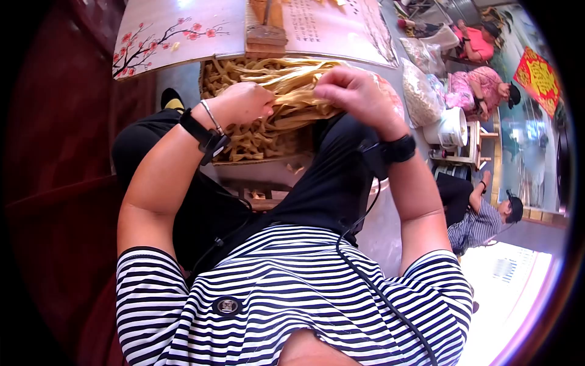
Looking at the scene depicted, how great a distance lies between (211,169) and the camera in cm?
70.0

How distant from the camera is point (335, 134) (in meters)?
0.408

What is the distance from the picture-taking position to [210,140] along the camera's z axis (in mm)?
259

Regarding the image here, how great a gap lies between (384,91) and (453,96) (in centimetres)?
129.3

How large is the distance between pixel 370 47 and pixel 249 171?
1.950 feet

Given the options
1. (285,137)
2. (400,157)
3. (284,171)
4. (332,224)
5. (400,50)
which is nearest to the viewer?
(400,157)

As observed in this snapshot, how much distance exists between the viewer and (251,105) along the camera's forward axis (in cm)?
29.1

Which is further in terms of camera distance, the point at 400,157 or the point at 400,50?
the point at 400,50

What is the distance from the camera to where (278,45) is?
22.6 centimetres

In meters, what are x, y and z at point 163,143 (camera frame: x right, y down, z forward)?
(-0.175, -0.038, 0.223)

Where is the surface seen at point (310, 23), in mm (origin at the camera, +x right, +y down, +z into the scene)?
(45, -272, 267)

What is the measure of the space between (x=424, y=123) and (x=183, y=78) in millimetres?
1533

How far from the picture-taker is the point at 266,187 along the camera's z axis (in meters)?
0.735

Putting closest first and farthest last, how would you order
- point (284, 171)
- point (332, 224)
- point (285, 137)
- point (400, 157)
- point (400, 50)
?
point (400, 157), point (332, 224), point (285, 137), point (284, 171), point (400, 50)

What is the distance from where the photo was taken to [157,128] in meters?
0.286

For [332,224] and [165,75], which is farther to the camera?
[165,75]

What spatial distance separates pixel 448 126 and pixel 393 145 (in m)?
1.317

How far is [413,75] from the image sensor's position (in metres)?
1.000

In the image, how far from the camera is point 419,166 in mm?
243

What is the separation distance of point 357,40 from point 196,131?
1.184 ft

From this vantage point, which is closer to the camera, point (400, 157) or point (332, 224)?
point (400, 157)

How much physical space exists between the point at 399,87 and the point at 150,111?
5.268 feet

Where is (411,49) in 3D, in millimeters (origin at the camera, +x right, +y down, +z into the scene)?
(1089, -1046, 1098)
